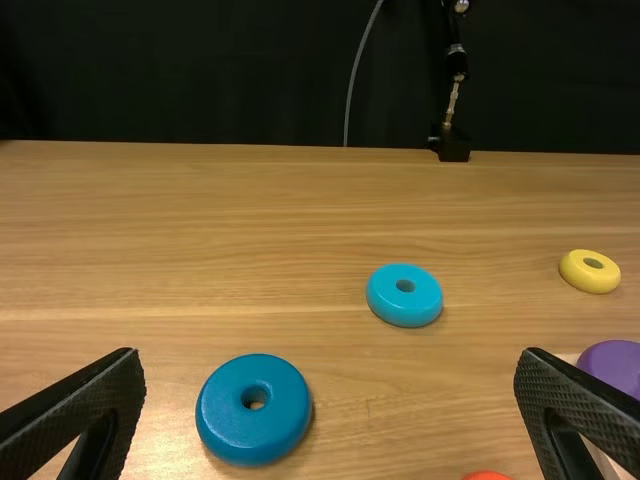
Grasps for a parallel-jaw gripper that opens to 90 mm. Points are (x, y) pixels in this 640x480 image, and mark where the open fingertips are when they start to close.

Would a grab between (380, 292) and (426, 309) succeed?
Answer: No

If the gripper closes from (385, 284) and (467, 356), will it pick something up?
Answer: No

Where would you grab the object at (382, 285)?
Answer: [[354, 287], [453, 314]]

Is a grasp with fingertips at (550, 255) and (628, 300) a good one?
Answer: Yes

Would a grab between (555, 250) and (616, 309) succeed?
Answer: Yes

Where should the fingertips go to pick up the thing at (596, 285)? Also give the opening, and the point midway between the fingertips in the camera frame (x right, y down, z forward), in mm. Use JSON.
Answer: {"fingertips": [[547, 259], [628, 295]], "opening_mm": 70, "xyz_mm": [248, 36, 366]}

